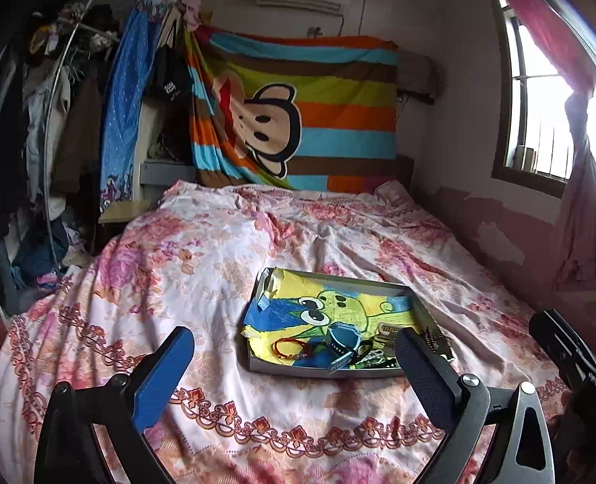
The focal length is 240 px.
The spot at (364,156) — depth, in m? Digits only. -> 1.65
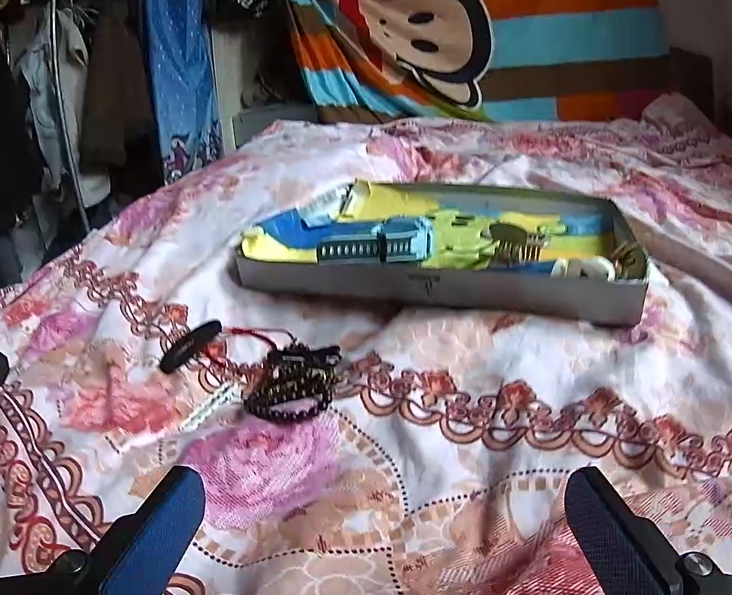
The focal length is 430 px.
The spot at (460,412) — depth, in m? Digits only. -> 0.23
